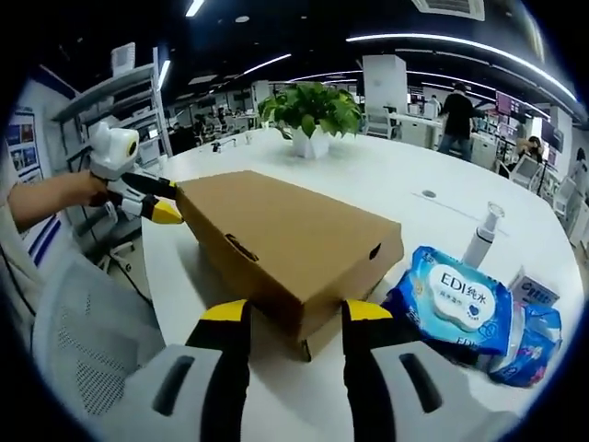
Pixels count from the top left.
How much is the distance from point <273, 140> to point <167, 153>? (Unit: inches) A rough figure will do. Reply in plain English.
=> Roughly 56 inches in a straight line.
Relative to the camera, is point <384, 84> nearer than point <199, 169>? (Y/N)
=> N
How much distance separates the camera from point <273, 140>? (Unit: inches) A rough figure will do. Reply in plain English.
=> The depth is 43 inches.
Report the depth value at point <167, 153>. (Unit: inches) A rough figure will do. Reply in plain English.
=> Point <167, 153> sits about 67 inches away.
Less than 410 inches from the camera: is that where point <220, 87> is? (Y/N)
=> Y
